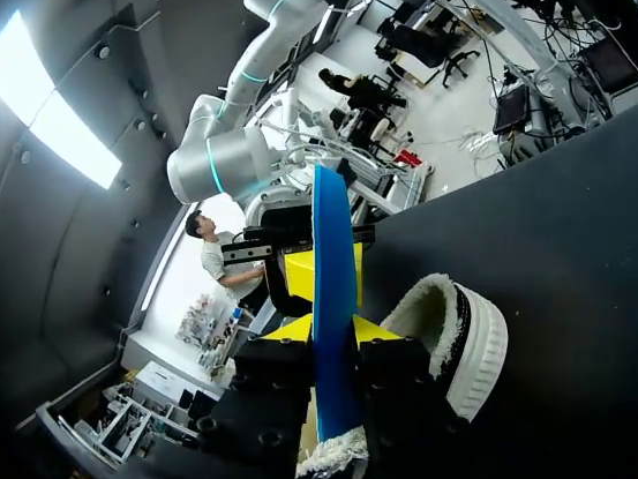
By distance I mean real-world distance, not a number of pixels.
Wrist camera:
point-to-point distance point (380,51)–point (530,291): 6.47 m
lens-to-point (240,67) distance: 0.45 m
depth of point (380,51): 4.49 m
point (139,113)/point (156,142) farther from lens: point (156,142)
